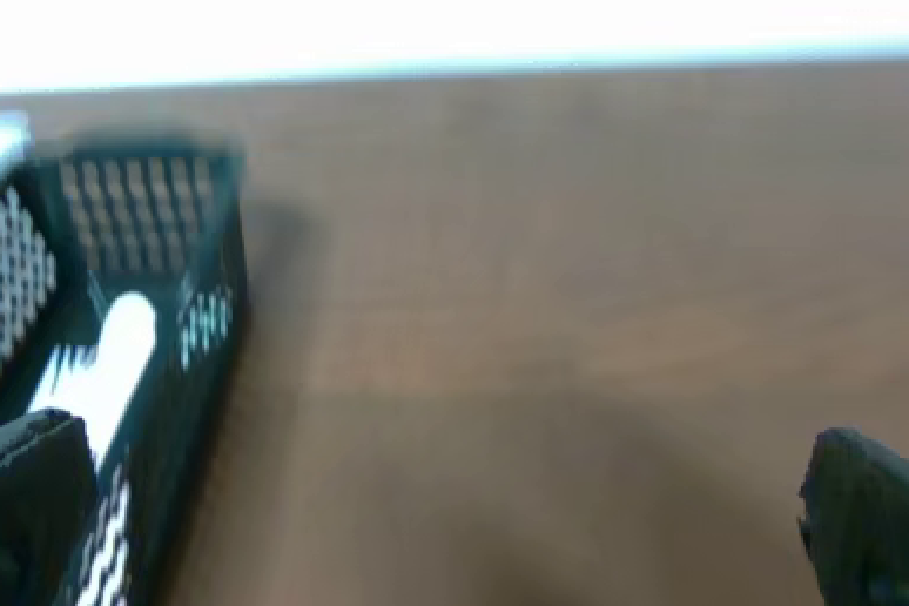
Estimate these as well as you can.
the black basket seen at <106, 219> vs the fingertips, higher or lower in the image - higher
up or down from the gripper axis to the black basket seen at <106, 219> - down
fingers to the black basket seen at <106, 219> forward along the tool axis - 12 inches
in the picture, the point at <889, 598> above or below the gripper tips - below
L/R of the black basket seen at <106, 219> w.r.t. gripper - left
